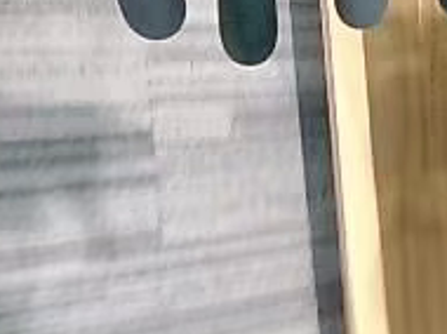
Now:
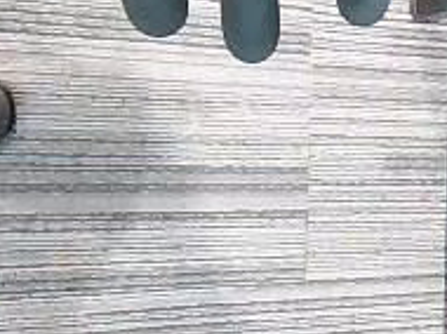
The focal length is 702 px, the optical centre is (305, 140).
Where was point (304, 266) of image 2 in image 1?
[160, 233]
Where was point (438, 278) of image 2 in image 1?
[301, 229]
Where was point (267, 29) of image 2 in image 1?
on the gripper
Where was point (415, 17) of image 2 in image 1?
out of view
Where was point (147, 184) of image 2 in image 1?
out of view
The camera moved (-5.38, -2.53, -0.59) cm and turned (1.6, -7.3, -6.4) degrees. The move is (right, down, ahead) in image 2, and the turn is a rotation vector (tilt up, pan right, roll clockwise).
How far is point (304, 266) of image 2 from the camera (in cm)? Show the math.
In image 1: (160, 233)
Lens distortion: small
Corrected for the turn = (160, 233) rotated by (-1.6, 7.3, 6.4) degrees = (240, 239)
Shift in x = 240 - 304 = -64 px
Pixels from centre = 240 - 305 = -65 px
Depth = (focal length * move right - pixels from centre * move ahead) / shift = (702 * (-5.38) - (-65) * (-0.59)) / (-64) = (-3776.76 - 38.35) / (-64) = -3815.11 / (-64) = 59.6 cm
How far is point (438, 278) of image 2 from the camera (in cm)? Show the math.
In image 1: (301, 229)
Lens distortion: small
Corrected for the turn = (301, 229) rotated by (-1.6, 7.3, 6.4) degrees = (380, 254)
Shift in x = 380 - 438 = -58 px
Pixels from centre = 380 - 305 = 75 px
Depth = (focal length * move right - pixels from centre * move ahead) / shift = (702 * (-5.38) - 75 * (-0.59)) / (-58) = (-3776.76 - (-44.25)) / (-58) = -3732.51 / (-58) = 64.4 cm
